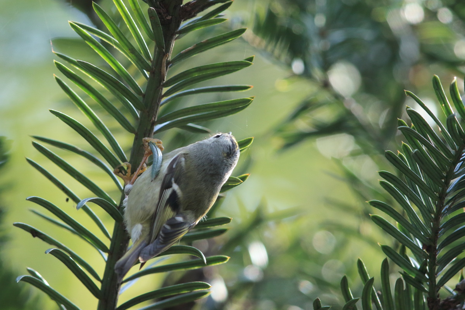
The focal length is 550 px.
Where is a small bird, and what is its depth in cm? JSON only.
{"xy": [174, 196], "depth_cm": 24.2}
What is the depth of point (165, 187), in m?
0.244
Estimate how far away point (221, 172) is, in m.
0.257
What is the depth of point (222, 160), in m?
0.258
